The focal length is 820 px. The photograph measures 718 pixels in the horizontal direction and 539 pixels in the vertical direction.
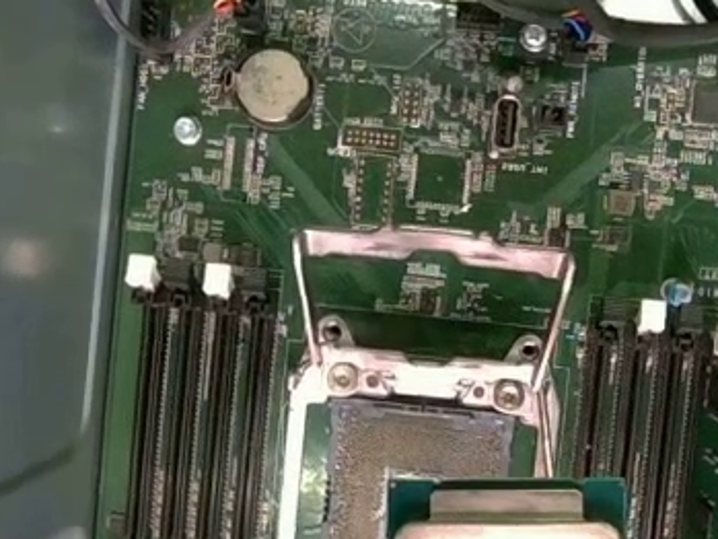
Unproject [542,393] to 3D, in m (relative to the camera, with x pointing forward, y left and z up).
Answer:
(0.220, -0.051, -0.034)

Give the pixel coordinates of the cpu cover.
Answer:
[435, 243]

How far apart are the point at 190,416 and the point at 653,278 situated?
0.136 metres

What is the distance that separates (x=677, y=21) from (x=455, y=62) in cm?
6.9

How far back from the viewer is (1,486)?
0.196 meters

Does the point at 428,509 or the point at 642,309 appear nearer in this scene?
the point at 428,509

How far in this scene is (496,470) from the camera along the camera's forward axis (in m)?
0.225

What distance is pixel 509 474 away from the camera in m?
0.225

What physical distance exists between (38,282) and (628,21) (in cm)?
16.3

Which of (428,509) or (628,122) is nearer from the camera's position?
(428,509)

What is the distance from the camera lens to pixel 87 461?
9.38 inches

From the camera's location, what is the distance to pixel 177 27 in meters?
0.236

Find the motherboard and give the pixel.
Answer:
(412, 140)

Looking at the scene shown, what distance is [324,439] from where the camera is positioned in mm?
232

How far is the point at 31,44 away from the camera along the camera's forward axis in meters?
0.187

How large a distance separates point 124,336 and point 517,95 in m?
0.130

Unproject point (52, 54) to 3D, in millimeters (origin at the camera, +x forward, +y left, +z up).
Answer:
(197, 70, 50)

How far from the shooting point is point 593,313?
0.222m
